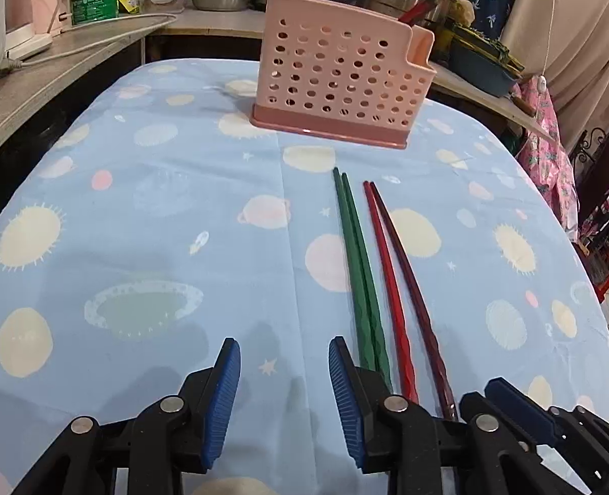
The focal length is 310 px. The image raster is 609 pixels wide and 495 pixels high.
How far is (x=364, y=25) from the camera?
0.232m

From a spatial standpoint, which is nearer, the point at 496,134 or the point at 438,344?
the point at 438,344

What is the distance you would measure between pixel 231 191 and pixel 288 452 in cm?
19.1

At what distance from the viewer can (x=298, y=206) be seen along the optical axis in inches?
9.66

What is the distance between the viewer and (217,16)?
0.604m

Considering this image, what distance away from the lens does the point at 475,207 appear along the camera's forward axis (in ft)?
1.008

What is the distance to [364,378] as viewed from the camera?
0.094m

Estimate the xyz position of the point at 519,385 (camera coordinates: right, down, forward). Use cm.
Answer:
(16.8, 10.3, 18.0)

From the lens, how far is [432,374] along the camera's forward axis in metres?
0.177

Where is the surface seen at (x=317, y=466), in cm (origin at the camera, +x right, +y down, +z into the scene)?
(0.8, 11.1, 13.0)

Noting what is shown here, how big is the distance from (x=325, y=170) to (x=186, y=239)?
0.474ft

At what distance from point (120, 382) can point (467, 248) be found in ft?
0.947

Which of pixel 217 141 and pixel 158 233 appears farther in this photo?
pixel 217 141

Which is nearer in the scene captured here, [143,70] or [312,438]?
[312,438]

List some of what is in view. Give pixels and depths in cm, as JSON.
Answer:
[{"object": "dark red chopstick", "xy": [409, 280], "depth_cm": 21.8}, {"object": "pink perforated utensil holder", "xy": [341, 79], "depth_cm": 27.8}, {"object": "table", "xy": [161, 218], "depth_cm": 21.0}]

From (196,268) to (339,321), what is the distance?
97 mm

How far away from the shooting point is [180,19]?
0.552 m

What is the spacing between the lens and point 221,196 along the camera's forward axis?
0.235m
